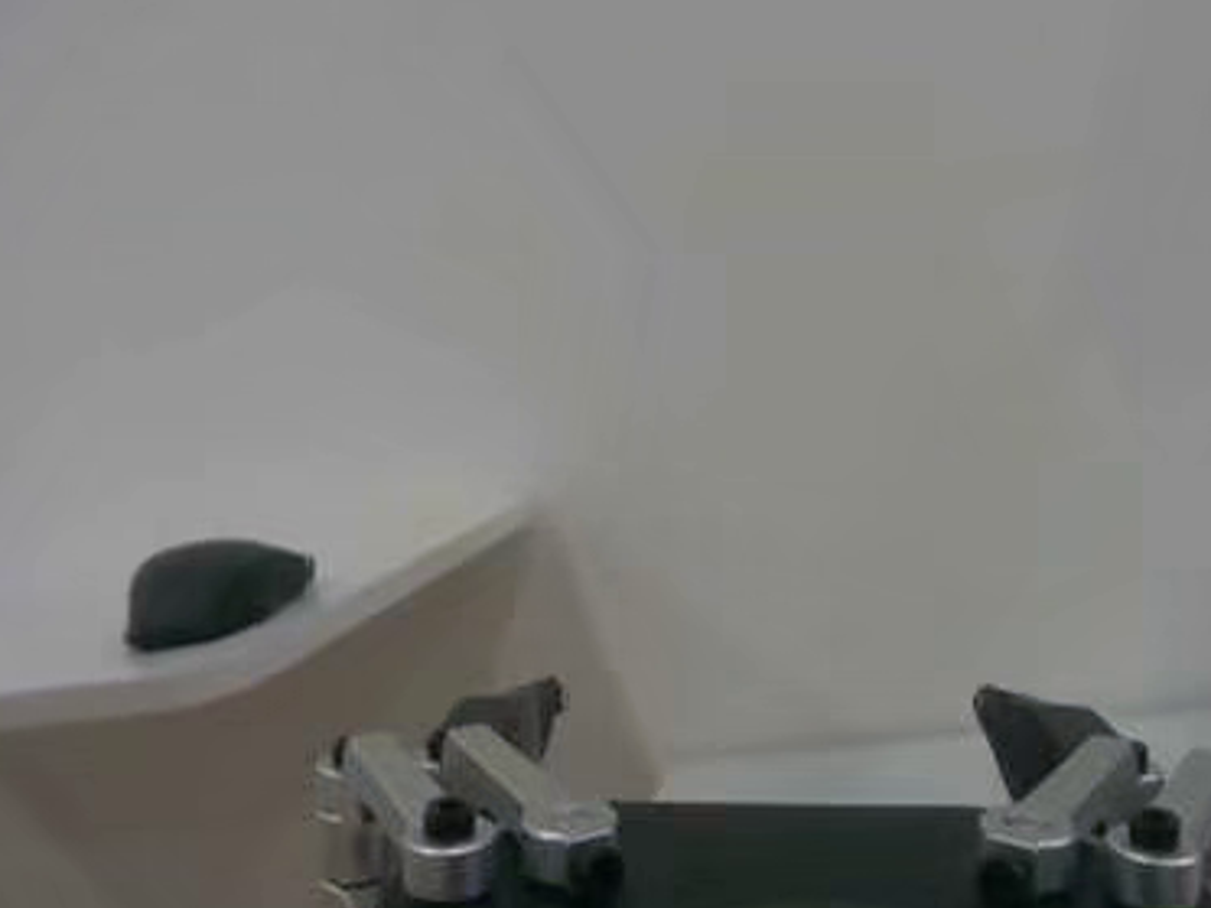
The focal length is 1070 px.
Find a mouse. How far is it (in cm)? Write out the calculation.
Pixel: (216, 587)
Opposite edges: (131, 605), (313, 569)
Size in the image = √((313 − 131)² + (605 − 569)²) = 186 px
True size ≈ 9.2 cm
Distance from the camera = focal length × true size / size in the image = 1070 × 9.2 / 186 = 52.9 cm
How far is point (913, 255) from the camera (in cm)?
68.2
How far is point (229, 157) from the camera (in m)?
0.771
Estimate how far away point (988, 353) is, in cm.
68.3
